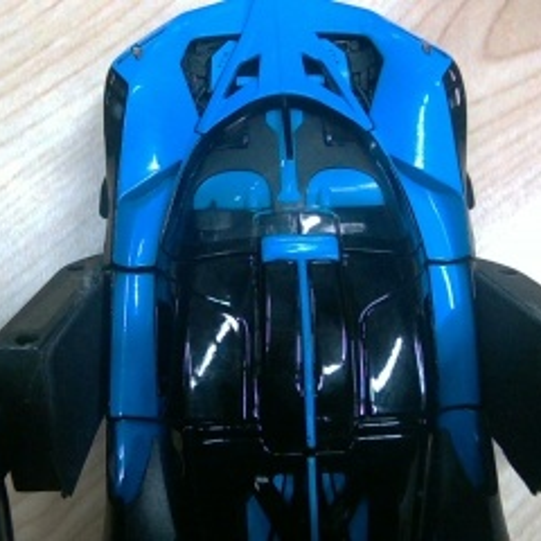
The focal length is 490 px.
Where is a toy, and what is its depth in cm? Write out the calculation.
Location: (287, 215)
Opposite edges: (107, 276), (470, 265)
Span in the image = √((470 - 107)² + (276 - 265)²) = 363 px
Actual span ≈ 5.9 cm
Depth = focal length · actual span / span in the image = 490 · 5.9 / 363 = 8.0 cm
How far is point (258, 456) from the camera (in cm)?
6.9
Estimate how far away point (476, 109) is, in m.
0.117
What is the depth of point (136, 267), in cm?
7.9
